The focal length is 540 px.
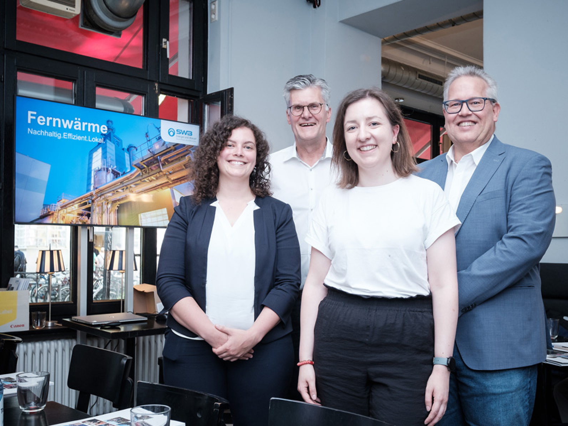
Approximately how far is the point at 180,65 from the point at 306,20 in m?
1.32

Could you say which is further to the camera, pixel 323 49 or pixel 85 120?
pixel 323 49

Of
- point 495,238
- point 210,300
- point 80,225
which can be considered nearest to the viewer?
point 495,238

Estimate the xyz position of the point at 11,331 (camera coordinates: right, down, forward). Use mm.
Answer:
(-1721, 747, 3438)

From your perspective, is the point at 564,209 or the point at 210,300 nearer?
the point at 210,300

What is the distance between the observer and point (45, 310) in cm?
400

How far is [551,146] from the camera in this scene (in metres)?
4.12

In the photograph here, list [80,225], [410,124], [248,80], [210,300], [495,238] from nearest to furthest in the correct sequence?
[495,238], [210,300], [80,225], [248,80], [410,124]

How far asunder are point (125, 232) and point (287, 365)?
9.10ft

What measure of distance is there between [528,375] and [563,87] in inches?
122

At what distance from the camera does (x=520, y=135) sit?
4209 millimetres

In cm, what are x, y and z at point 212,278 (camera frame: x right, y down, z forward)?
(-26, 24, 200)

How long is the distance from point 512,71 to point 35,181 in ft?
11.7

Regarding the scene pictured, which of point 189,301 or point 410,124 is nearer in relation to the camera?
point 189,301

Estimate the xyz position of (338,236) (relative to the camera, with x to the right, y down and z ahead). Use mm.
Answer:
(165, 72, 1643)

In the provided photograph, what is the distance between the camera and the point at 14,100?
135 inches

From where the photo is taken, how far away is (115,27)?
414cm

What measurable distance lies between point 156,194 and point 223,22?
1.68 metres

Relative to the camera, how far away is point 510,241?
162 centimetres

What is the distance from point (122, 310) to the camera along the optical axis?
427 cm

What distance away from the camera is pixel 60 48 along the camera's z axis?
3999 mm

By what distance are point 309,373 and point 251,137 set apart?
0.98 meters

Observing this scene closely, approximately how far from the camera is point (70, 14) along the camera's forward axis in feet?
12.5
